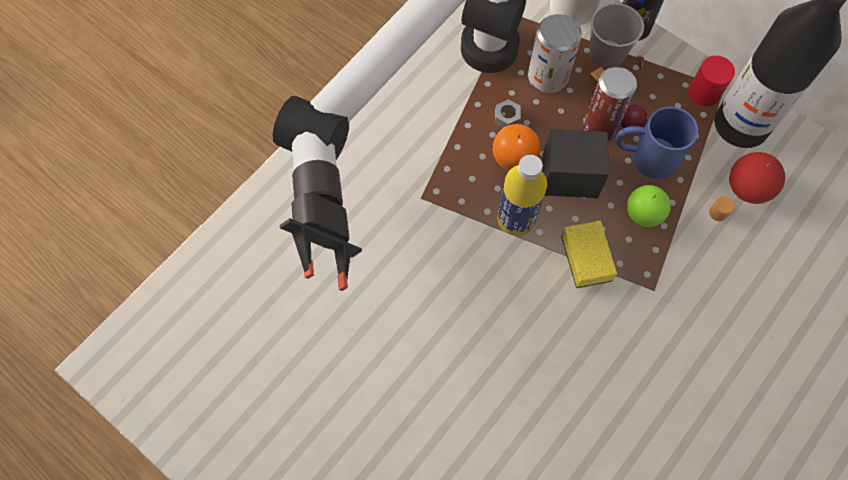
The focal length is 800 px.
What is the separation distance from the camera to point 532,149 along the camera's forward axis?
117.8 centimetres

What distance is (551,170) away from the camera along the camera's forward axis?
3.738 feet

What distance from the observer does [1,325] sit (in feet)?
6.387

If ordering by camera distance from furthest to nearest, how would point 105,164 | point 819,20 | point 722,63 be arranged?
1. point 105,164
2. point 722,63
3. point 819,20

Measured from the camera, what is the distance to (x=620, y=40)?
4.274ft

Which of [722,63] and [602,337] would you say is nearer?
[602,337]

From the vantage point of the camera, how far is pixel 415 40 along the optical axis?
42.33 inches

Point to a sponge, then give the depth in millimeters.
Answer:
(588, 254), 1143 millimeters

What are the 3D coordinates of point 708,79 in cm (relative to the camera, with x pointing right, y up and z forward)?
(43.3, 24.4, 121.4)

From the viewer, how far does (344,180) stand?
1225mm

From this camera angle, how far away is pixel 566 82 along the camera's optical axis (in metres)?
1.270

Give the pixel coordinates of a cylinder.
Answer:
[711,80]

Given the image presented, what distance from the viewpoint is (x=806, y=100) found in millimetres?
1702

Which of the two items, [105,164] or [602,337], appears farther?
[105,164]

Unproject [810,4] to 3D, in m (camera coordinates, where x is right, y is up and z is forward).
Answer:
(0.486, 0.296, 1.002)

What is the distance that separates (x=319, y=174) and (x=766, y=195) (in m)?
0.650

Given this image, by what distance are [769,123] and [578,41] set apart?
1.004 feet

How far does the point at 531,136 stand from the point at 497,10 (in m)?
0.194

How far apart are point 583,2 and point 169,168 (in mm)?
1260
